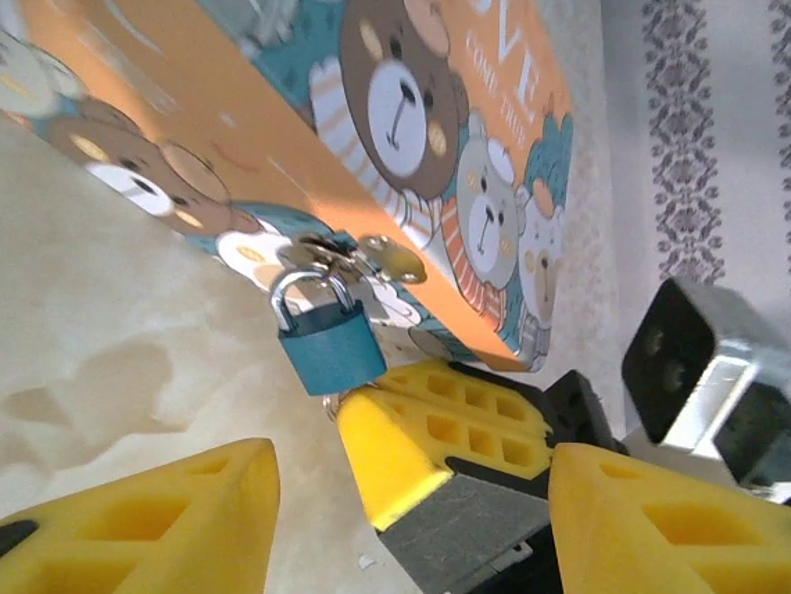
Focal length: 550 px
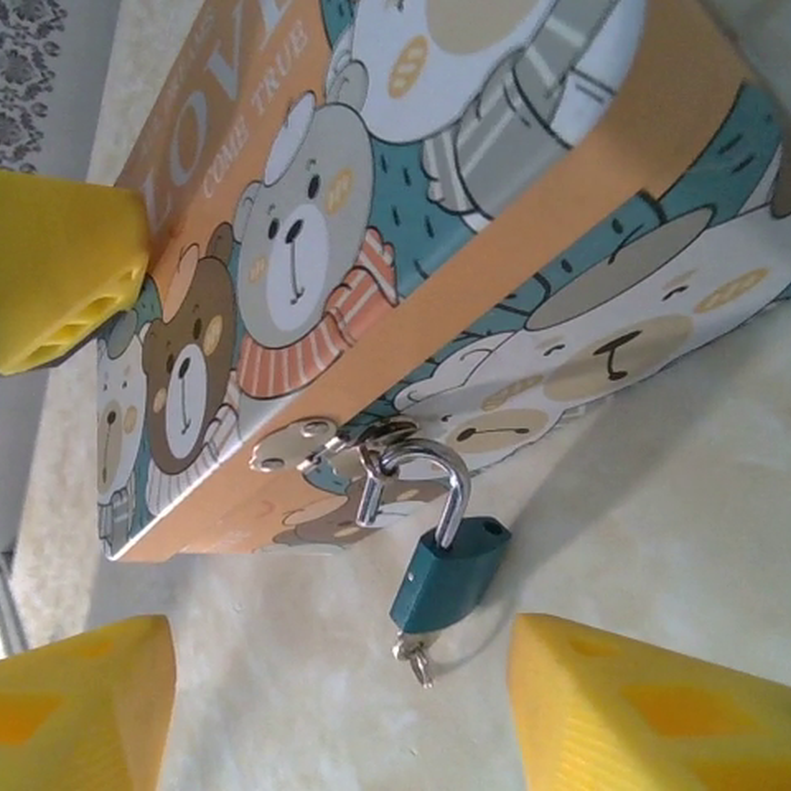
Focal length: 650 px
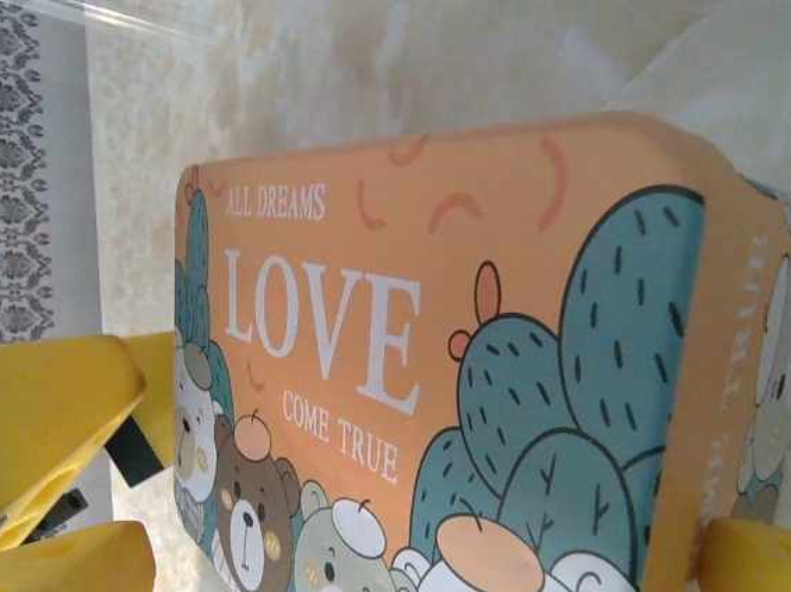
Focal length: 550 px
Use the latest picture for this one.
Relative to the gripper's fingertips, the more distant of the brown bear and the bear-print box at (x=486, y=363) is the brown bear.
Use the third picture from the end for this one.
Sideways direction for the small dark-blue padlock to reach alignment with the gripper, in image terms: right.
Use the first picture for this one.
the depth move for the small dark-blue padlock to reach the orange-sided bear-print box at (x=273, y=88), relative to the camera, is closer
